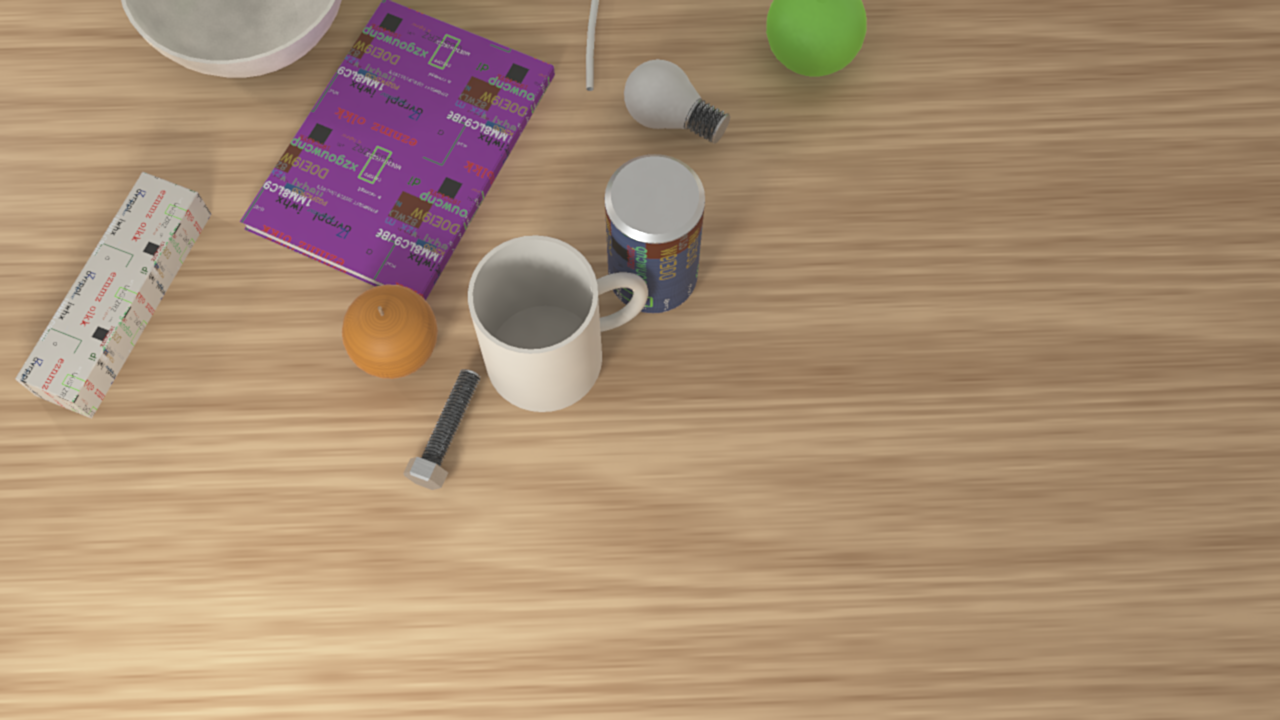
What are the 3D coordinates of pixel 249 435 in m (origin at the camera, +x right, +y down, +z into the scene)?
(-0.275, 0.053, 0.940)

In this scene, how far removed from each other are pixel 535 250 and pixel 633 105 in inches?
6.88

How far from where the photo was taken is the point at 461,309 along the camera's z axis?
3.204ft

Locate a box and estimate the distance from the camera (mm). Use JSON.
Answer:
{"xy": [115, 295], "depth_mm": 941}

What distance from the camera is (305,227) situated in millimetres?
986

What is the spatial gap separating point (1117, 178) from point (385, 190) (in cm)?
55.5

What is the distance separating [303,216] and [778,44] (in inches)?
14.95

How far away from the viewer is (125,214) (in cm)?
96.5

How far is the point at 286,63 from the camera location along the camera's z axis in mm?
1008

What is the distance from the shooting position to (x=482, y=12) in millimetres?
1074

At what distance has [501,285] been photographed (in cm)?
91.7

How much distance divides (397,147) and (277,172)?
0.091 metres

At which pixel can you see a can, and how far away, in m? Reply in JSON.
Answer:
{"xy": [655, 228], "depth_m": 0.865}

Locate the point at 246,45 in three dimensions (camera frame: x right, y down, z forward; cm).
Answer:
(-31.2, -24.9, 105.7)

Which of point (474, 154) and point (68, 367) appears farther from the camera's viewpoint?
point (474, 154)

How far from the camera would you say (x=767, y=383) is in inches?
37.61

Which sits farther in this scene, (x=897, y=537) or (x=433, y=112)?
(x=433, y=112)

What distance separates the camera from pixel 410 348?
35.92 inches

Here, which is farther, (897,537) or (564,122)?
(564,122)
